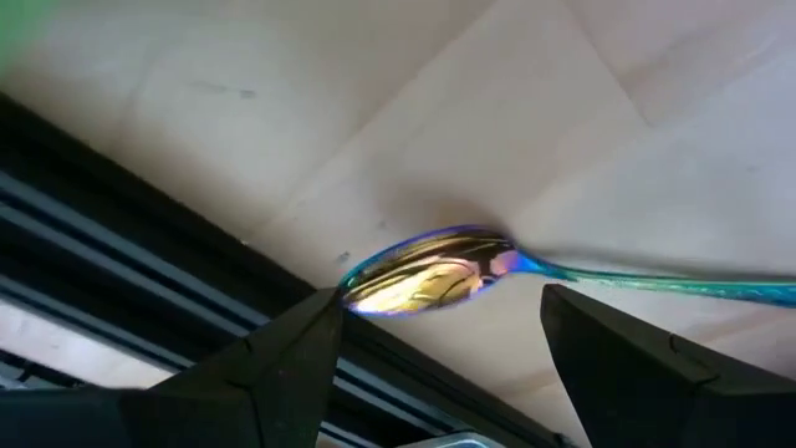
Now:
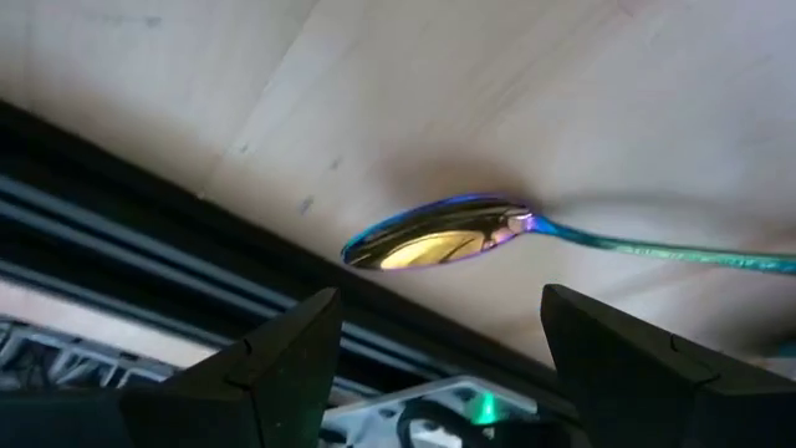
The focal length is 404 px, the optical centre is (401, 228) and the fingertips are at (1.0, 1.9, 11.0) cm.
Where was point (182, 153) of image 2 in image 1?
[238, 203]
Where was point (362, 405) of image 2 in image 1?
out of view
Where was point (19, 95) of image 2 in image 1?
[102, 141]
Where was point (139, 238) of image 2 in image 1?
[174, 272]
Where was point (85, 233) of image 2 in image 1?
[123, 264]
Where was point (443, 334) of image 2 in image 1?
[448, 387]
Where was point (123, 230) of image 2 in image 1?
[161, 263]
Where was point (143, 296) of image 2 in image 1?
[154, 330]
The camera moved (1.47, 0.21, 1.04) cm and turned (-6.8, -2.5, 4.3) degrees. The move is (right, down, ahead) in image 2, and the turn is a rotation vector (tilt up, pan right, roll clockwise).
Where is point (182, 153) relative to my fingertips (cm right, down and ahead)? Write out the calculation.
Match in image 1: (238, 203)
Lens distortion: small
With the camera's turn undone = (238, 203) rotated by (6.8, 2.5, -4.3) degrees = (253, 167)
Shift in x = 253 - 182 = 71 px
Pixels from centre = 253 - 401 = -148 px
Depth = (focal length * move right - pixels from centre * move ahead) / shift = (404 * 1.47 - (-148) * 1.04) / 71 = (593.88 - (-153.92)) / 71 = 747.8 / 71 = 10.5 cm
Right of the camera = (x - centre x) * depth / focal length = (182 - 401) * 10.5 / 404 = -5.7 cm
Down from the camera = (y - centre y) * depth / focal length = (153 - 228) * 10.5 / 404 = -1.9 cm
From the fingertips = (right, down, depth) - fingertips = (-5.7, -1.9, 10.5) - (1.0, 1.9, 11.0) = (-6.7, -3.8, -0.5) cm
Between the fingers? no
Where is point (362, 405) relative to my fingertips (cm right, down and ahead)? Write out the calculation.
Match in image 1: out of view, so can't triangulate
Depth ≈ 18.2 cm
Right of the camera = (x - centre x) * depth / focal length = (362 - 401) * 18.2 / 404 = -1.8 cm
Down from the camera = (y - centre y) * depth / focal length = (405 - 228) * 18.2 / 404 = 8.0 cm
From the fingertips = (right, down, depth) - fingertips = (-1.8, 8.0, 18.2) - (1.0, 1.9, 11.0) = (-2.8, 6.1, 7.2) cm
Between the fingers? no
